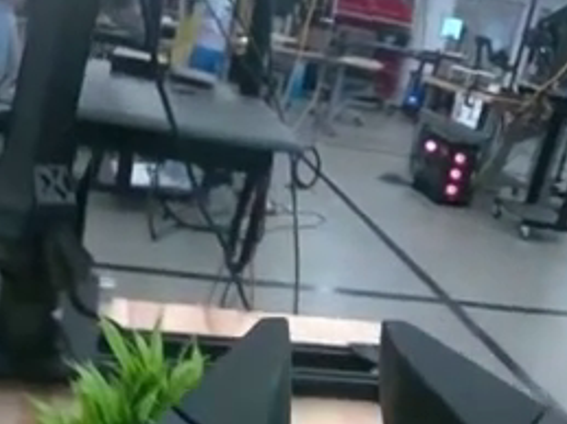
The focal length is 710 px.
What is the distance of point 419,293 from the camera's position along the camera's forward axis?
136.46 inches

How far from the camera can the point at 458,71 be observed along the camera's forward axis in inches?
213.84

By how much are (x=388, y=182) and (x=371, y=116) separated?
63.2 centimetres

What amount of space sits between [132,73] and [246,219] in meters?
0.416

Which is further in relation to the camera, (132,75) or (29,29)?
(132,75)

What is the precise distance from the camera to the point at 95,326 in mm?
667

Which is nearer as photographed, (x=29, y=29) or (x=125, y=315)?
(x=29, y=29)

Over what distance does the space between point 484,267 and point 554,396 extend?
140.1 cm

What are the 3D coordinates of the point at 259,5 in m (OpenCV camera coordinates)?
(-0.060, -0.505, 1.748)

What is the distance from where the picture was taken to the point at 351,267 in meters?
3.634

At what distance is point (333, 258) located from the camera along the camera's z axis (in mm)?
3699

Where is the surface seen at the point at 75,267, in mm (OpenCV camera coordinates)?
(-179, 48, 604)

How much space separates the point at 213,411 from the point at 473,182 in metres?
5.257

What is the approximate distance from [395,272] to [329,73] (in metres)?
2.374

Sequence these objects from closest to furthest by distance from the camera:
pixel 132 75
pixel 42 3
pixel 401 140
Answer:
1. pixel 42 3
2. pixel 132 75
3. pixel 401 140

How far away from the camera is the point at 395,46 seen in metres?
5.558

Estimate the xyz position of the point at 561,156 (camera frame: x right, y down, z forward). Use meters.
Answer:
(1.995, -0.398, 5.158)

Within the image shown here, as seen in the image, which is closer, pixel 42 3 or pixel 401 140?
pixel 42 3

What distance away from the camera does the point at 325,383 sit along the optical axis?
69.0 centimetres

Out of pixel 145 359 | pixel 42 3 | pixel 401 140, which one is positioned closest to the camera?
pixel 145 359

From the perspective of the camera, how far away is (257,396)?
0.078 metres

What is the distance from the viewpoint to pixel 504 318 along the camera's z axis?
11.187 feet

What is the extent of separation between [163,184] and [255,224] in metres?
2.163
